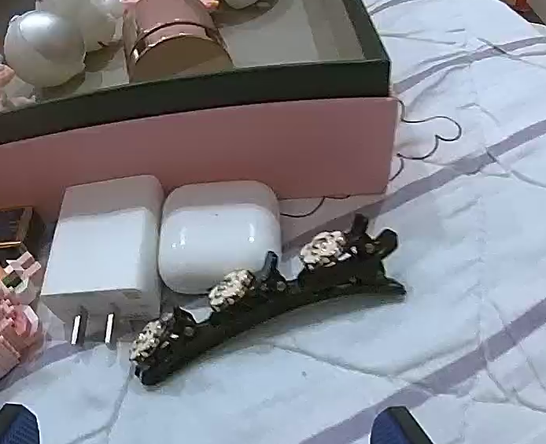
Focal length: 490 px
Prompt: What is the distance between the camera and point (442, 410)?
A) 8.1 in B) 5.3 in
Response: B

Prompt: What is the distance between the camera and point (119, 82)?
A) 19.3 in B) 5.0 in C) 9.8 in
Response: C

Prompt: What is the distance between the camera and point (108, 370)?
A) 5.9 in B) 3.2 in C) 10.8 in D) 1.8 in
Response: A

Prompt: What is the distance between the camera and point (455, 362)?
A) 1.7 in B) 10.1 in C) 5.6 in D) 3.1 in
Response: C

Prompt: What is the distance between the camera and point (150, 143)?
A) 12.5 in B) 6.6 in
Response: B

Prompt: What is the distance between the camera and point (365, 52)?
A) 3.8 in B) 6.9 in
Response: B

